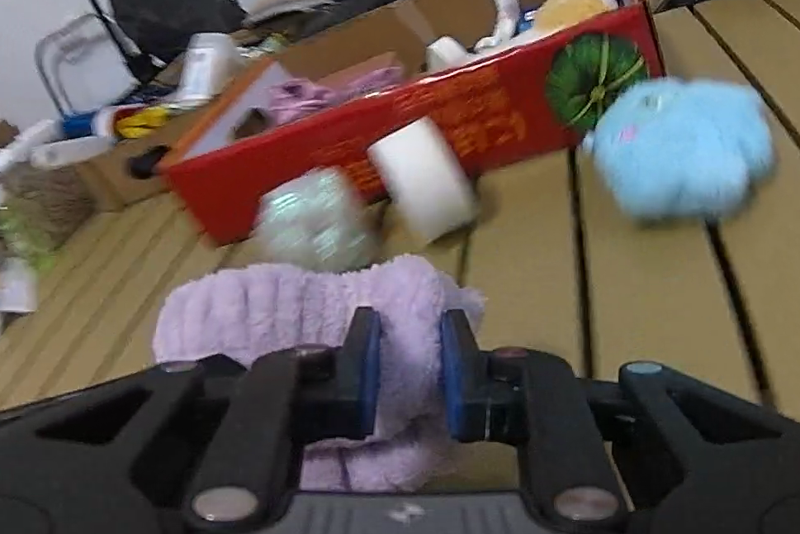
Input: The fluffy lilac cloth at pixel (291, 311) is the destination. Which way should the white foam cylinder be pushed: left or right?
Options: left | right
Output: left
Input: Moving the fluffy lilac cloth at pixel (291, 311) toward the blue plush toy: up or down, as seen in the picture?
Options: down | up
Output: up
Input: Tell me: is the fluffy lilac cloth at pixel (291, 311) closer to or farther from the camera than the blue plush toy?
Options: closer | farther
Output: closer
